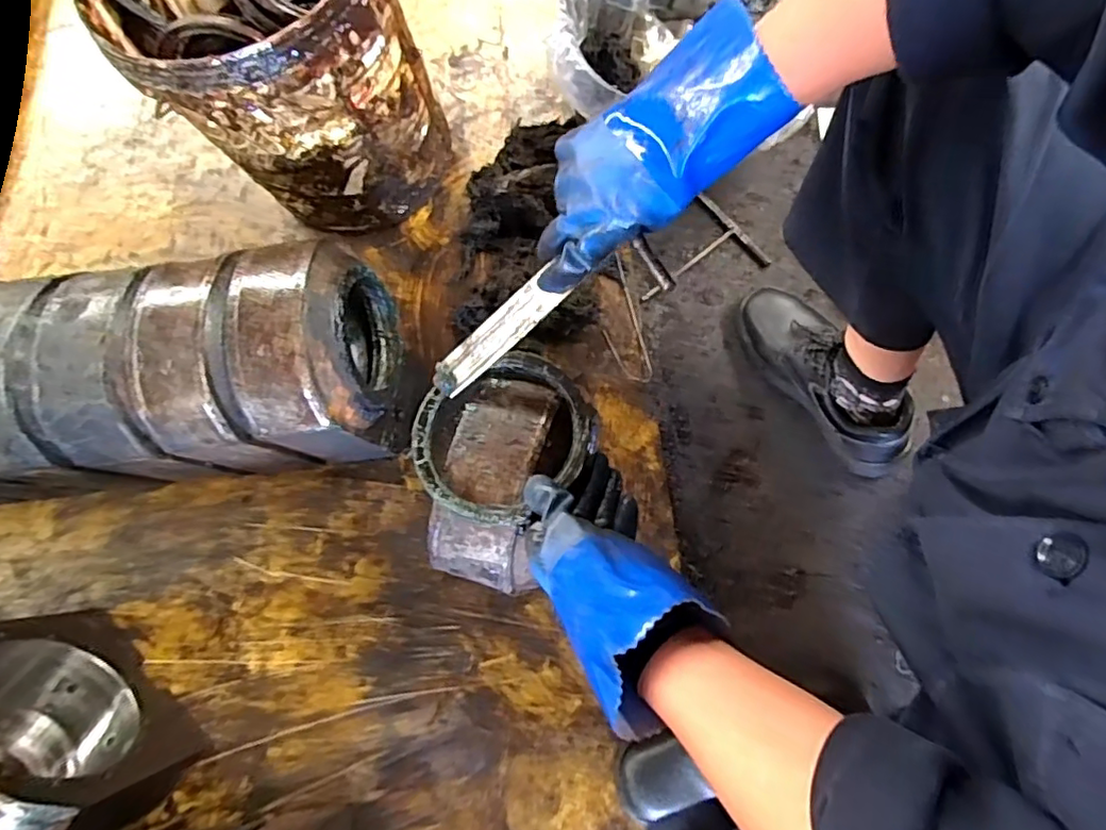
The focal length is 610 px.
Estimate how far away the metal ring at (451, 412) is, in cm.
55.1
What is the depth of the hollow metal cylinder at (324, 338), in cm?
70.8
